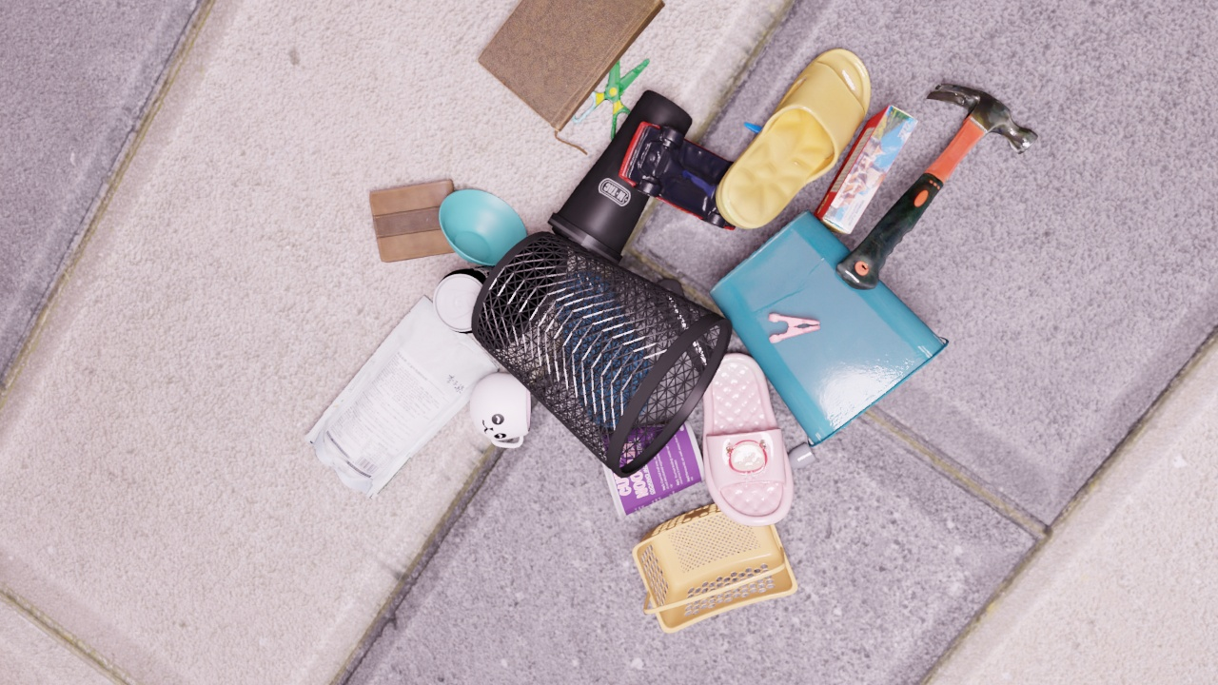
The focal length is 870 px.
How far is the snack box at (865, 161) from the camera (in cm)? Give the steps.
Edge pixels: (902, 110), (830, 229)
Real span across the view ≈ 16.6 cm
Span in pixels = √((902 − 830)² + (229 − 110)²) = 139 px
Distance from the camera = focal length × real span / span in pixels = 870 × 16.6 / 139 = 103.9 cm
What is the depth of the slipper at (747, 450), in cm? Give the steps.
Edge pixels: (725, 355), (774, 523)
Real span across the view ≈ 22.0 cm
Span in pixels = √((774 − 725)² + (523 − 355)²) = 175 px
Distance from the camera = focal length × real span / span in pixels = 870 × 22.0 / 175 = 109.4 cm
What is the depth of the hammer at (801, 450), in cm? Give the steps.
Edge pixels: (670, 277), (807, 465)
Real span across the view ≈ 30.8 cm
Span in pixels = √((807 − 670)² + (465 − 277)²) = 233 px
Distance from the camera = focal length × real span / span in pixels = 870 × 30.8 / 233 = 115.0 cm
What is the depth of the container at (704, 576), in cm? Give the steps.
Edge pixels: (643, 608), (788, 560)
Real span across the view ≈ 19.6 cm
Span in pixels = √((788 − 643)² + (608 − 560)²) = 153 px
Distance from the camera = focal length × real span / span in pixels = 870 × 19.6 / 153 = 111.5 cm
